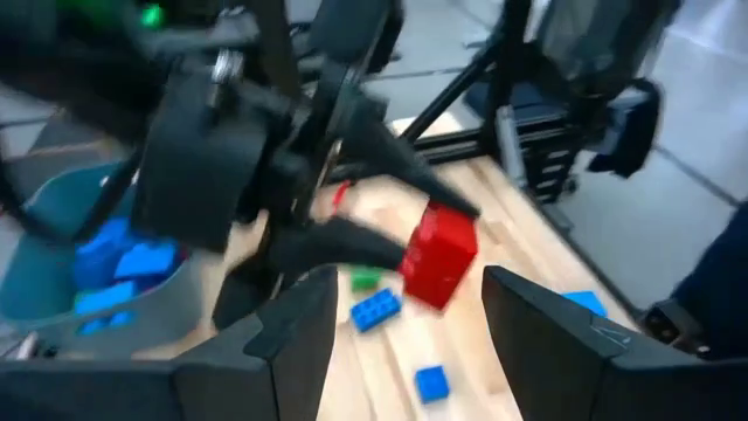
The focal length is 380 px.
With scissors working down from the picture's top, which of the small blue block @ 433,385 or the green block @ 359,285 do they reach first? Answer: the green block
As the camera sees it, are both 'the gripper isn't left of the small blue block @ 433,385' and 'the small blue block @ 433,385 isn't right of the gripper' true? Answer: no
